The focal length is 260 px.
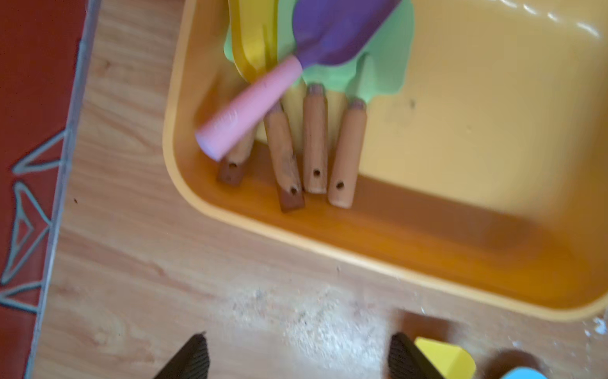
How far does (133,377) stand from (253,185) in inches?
9.54

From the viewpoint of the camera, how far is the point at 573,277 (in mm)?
215

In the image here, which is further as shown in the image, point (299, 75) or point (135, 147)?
point (135, 147)

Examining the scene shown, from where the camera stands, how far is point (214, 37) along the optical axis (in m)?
0.21

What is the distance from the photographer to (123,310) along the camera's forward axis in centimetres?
26.9

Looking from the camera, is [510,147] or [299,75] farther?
[510,147]

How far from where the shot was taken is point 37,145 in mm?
267

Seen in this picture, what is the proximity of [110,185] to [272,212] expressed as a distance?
175 millimetres

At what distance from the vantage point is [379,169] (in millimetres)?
252

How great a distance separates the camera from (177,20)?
9.63 inches

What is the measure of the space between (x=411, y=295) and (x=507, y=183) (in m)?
0.14

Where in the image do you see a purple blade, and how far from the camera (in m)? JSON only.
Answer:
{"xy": [338, 16], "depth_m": 0.225}

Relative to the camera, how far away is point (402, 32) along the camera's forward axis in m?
0.23

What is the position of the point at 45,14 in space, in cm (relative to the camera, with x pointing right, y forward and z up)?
(-23.4, 23.4, 14.8)

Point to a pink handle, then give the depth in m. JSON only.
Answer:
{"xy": [249, 106], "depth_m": 0.201}

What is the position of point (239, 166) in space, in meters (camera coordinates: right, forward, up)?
(-0.056, 0.225, 0.018)

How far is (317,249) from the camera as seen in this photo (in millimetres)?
192

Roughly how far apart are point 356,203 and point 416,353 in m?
0.18

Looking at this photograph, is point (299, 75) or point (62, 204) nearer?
point (299, 75)
